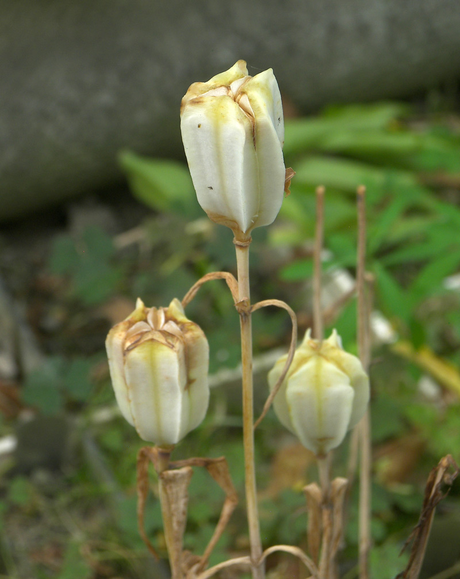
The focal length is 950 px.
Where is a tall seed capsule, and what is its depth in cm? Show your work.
Pixel: (236, 147)
Edges: (229, 69), (245, 239)
Size in the image = sqrt((245 - 229)**2 + (239 - 69)**2) = 171 px
Real size ~ 3.5 cm
Depth = focal length * real size / size in the image = 950 * 3.5 / 171 = 19.4 cm
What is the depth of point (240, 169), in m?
0.194
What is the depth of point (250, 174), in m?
0.196
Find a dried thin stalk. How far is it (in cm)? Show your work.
Pixel: (317, 265)
Edges: (316, 339), (319, 186)
Size in the image = sqrt((319 - 316)**2 + (339 - 186)**2) = 153 px
Real size ~ 4.2 cm
Depth = focal length * real size / size in the image = 950 * 4.2 / 153 = 26.1 cm
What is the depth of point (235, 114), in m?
0.191
